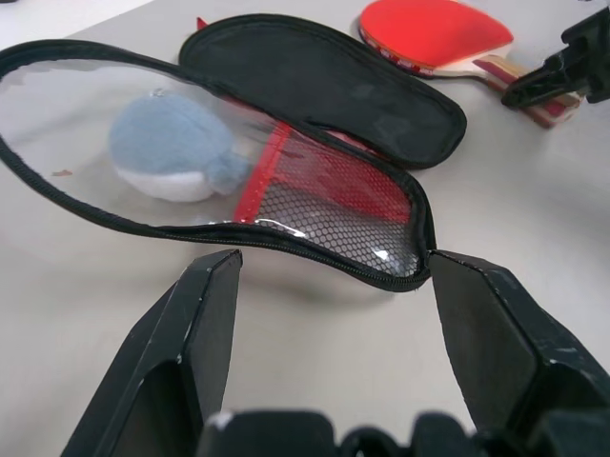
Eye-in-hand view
Which sits closer to the camera, the small grey-blue plush tag at pixel <172, 149> or the point at <360, 45>, in this frame? the small grey-blue plush tag at pixel <172, 149>
How much larger is the depth of the point at <560, 142> than that of the point at <132, 154>? 9.2 cm
Estimate the true distance between the small grey-blue plush tag at pixel <172, 149> and the point at <402, 124>. 18.3 cm
